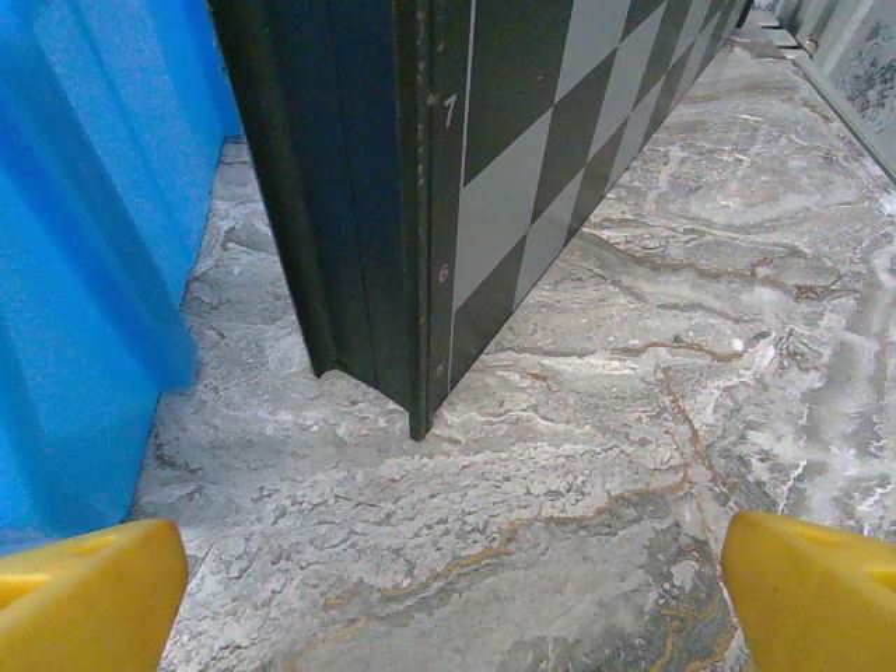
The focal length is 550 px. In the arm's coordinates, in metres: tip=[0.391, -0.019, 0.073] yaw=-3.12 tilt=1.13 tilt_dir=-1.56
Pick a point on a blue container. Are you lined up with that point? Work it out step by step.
Blue container: pixel (119, 112)
Spot straight below the gripper: (448, 619)
Offset right in the image ≈ -0.090 m
Offset up in the image ≈ 0.107 m
Image right, in the arm's axes = (cos(yaw), sin(yaw)) = (cos(-3.12), sin(-3.12)) = (-1.000, -0.022)
Image up, in the arm's axes = (-sin(yaw), cos(yaw)) = (0.022, -1.000)
Move = offset right × image right + offset up × image up = -0.090 × (-1.000, -0.022) + 0.107 × (0.022, -1.000) = (0.092, -0.105) m
New position = tip + move = (0.391, -0.019) + (0.092, -0.105) = (0.483, -0.124) m
Length of the move = √(0.092² + (-0.105)²) = 0.140 m
Lined up (within 0.02 m)? 0.140 ≥ 0.02, so no
